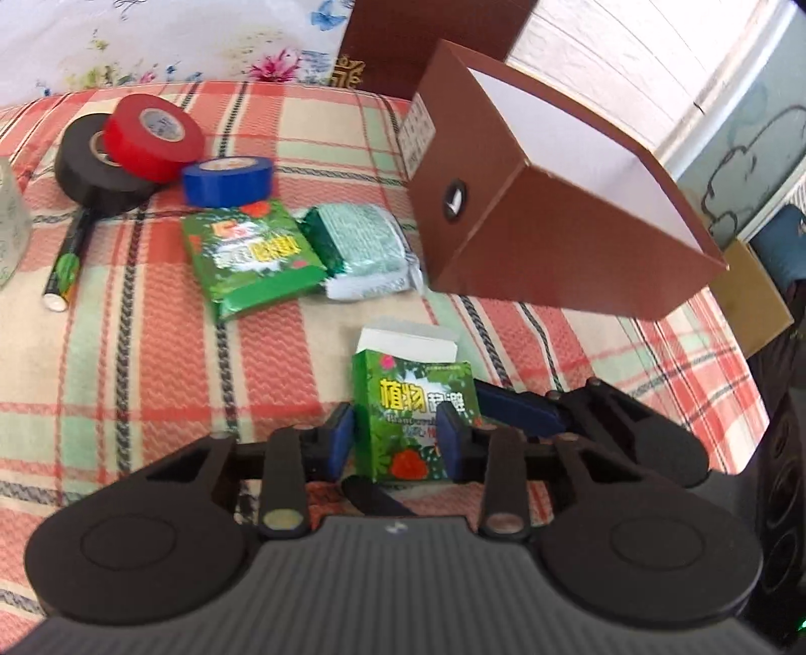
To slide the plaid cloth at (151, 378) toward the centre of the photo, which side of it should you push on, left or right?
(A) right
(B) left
B
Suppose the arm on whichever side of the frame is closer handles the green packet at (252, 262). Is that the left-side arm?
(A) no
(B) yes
B
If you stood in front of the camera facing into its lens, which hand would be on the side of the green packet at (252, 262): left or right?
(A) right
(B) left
A
